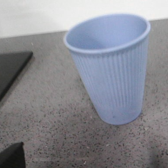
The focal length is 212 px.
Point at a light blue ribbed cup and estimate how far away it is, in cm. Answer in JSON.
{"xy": [110, 70], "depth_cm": 18.7}
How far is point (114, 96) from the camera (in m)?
0.214
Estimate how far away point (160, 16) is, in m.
0.468
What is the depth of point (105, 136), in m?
0.244
